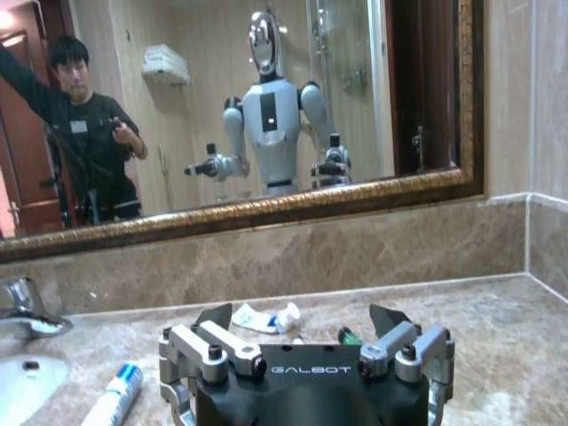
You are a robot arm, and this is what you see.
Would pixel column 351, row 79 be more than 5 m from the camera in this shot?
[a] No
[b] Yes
a
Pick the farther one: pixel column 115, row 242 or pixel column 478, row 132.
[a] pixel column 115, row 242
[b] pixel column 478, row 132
a
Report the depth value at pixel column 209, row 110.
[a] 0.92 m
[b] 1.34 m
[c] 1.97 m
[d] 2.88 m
d
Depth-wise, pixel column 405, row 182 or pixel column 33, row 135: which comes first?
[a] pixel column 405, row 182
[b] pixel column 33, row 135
a
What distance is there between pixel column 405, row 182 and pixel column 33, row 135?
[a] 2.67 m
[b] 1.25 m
a
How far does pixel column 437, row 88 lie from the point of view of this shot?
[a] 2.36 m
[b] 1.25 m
b
